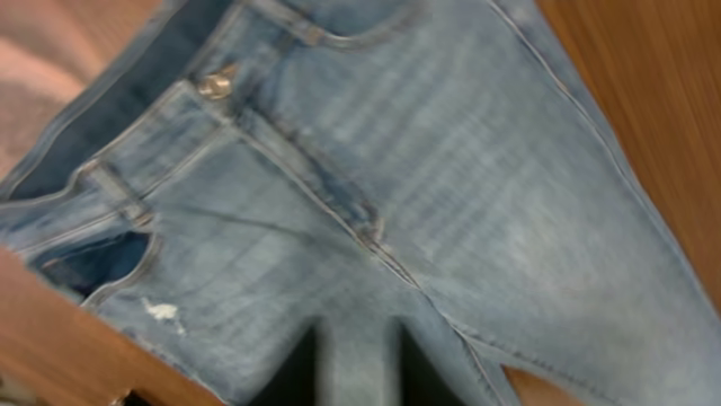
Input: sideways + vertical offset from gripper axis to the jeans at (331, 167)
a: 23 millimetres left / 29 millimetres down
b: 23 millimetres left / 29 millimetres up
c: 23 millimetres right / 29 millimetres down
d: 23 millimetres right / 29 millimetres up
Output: a
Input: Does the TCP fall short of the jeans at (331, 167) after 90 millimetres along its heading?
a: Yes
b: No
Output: a
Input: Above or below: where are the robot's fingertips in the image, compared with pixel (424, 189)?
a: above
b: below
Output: b
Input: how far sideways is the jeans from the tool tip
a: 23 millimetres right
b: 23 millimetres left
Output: b
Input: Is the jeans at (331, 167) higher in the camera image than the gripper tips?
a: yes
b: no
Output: a
